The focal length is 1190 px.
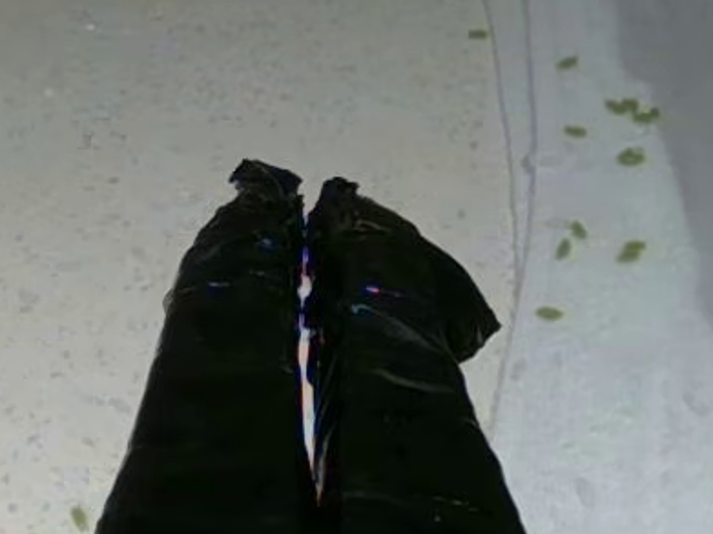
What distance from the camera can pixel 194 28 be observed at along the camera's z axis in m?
0.510

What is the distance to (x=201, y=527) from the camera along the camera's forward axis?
0.089 metres

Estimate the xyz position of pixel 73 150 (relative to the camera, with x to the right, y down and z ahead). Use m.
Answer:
(-0.110, -0.045, 0.455)

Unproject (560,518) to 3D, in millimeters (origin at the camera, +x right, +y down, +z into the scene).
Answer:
(56, 71, 346)

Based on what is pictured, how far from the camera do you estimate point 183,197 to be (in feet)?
1.440

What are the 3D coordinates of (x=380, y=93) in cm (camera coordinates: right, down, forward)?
(0.8, -6.9, 48.5)

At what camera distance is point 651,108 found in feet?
1.557

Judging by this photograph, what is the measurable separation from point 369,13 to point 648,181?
146 mm

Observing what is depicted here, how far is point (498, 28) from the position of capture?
512 mm

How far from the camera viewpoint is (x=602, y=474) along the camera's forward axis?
0.359 meters

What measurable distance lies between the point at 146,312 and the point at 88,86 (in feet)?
0.418

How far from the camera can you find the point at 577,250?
1.391 ft

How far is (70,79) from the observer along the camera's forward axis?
0.485m

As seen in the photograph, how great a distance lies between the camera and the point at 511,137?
1.523ft
